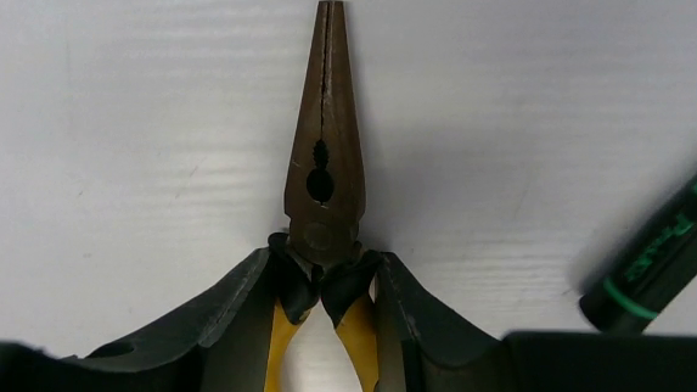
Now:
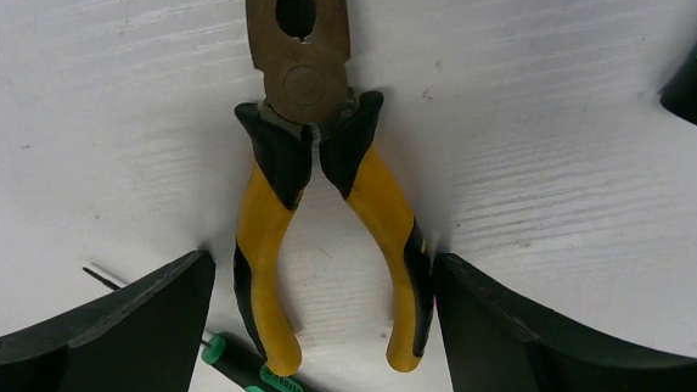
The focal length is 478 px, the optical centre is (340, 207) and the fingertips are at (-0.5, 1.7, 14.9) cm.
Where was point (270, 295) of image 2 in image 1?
[272, 385]
